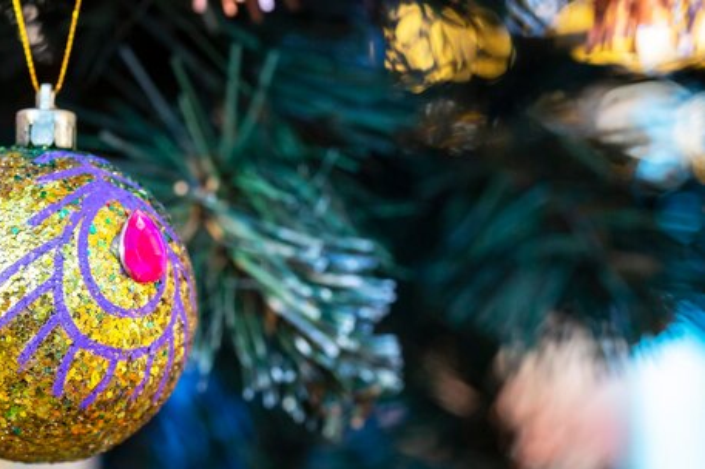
Judging by the image, how wide do you think the pink gem on ornament is (millimeters)?

8 mm.

Need the pink gem on ornament's length.
(A) 24 mm (B) 14 mm

B

What is the depth value of the pink gem on ornament?
(A) 300 mm (B) 1074 mm (C) 567 mm

A

